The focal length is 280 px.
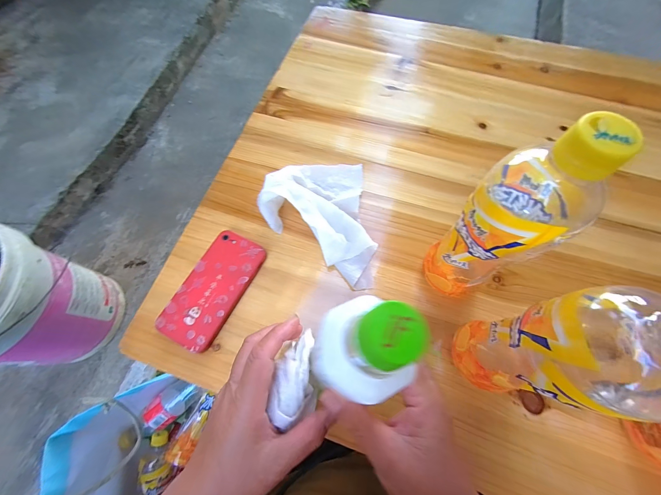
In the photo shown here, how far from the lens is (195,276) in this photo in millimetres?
333

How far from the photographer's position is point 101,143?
1.002 meters

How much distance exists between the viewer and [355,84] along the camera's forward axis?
1.511ft

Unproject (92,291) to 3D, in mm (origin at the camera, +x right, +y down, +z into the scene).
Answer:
(-626, 117, 730)

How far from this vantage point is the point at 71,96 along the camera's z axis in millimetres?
1059

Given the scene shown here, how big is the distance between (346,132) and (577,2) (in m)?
1.427

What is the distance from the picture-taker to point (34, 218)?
2.811 feet

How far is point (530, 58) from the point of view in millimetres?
471

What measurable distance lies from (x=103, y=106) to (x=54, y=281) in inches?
31.28

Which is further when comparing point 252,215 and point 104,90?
point 104,90

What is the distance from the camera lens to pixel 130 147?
105.3cm

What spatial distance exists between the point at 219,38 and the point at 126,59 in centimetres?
42.8

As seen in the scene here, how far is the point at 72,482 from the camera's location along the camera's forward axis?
1.557ft

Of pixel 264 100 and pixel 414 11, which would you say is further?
pixel 414 11

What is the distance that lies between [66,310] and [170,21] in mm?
1303

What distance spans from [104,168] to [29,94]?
0.451 meters

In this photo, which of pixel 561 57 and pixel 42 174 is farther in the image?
pixel 42 174

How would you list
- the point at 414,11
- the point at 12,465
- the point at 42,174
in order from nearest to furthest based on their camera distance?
the point at 12,465 → the point at 42,174 → the point at 414,11

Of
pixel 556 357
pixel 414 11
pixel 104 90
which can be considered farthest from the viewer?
pixel 414 11

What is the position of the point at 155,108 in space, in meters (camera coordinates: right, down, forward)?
(-0.694, -0.553, 1.105)

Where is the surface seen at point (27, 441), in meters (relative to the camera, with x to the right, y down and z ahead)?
(-0.797, 0.509, 0.730)

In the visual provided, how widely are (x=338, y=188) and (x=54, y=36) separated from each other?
63.55 inches

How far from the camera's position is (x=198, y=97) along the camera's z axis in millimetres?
1207
